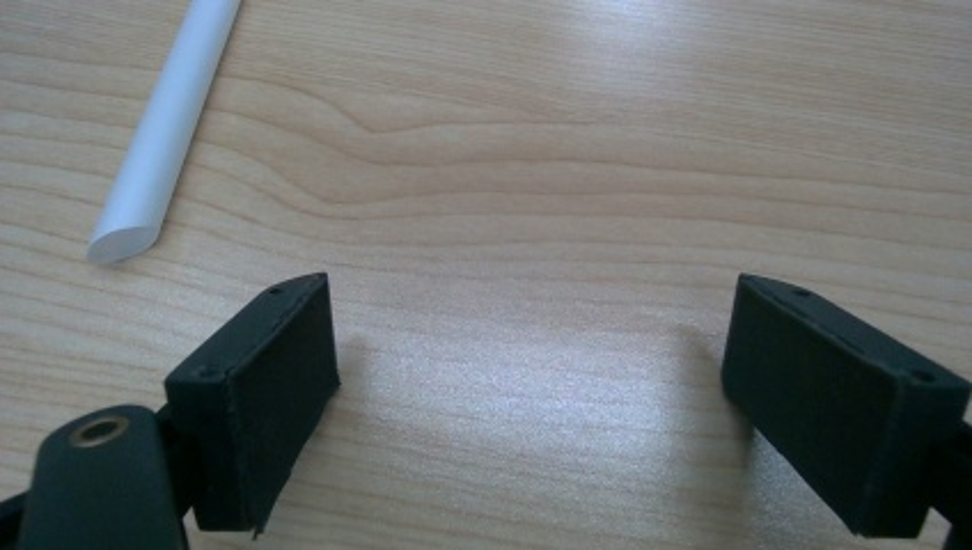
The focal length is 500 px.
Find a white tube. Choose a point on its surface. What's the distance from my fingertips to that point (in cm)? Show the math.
Where the fingertips would meet: at (524, 303), depth ~ 11.2 cm
White tube: at (134, 214), depth ~ 11.1 cm
Ahead = object depth - fingertip depth = 11.1 - 11.2 = -0.1 cm
Right of the fingertips ~ -8.8 cm
Down from the fingertips ~ -2.0 cm
Straight-line distance = sqrt(ahead**2 + right**2 + down**2) = sqrt((-0.1)**2 + (-8.8)**2 + (-2.0)**2) = 9.0 cm
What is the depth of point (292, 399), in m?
0.074
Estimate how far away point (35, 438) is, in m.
0.098
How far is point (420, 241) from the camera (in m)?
0.120
